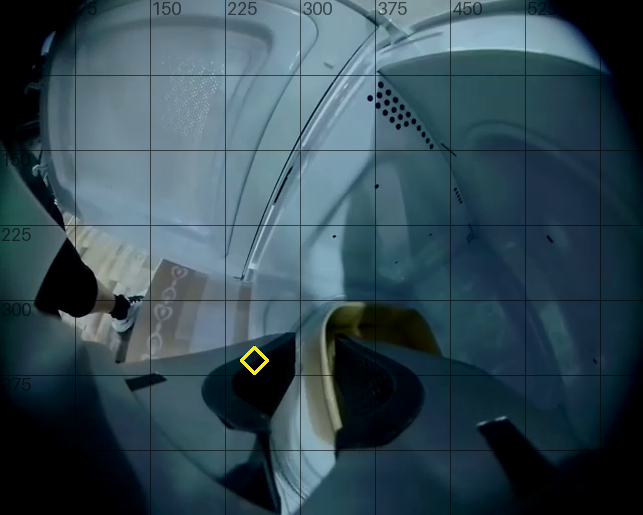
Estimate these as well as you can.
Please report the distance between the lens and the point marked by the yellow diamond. 57 millimeters
